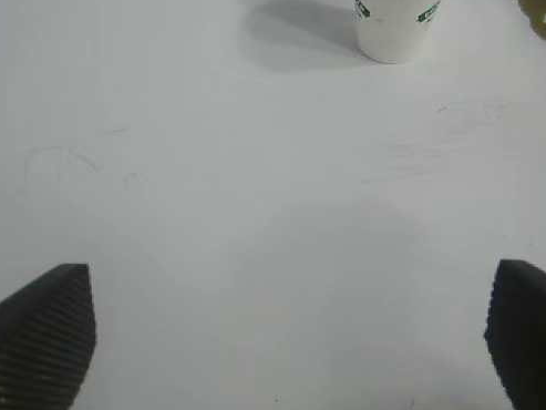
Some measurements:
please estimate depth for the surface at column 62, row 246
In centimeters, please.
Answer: The depth is 41.3 centimeters.
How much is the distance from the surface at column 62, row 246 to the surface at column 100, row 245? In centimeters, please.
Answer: Approximately 2.6 centimeters.
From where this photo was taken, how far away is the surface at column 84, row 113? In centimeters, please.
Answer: That's 46.7 centimeters.
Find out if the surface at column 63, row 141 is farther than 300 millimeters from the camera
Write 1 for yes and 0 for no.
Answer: 1
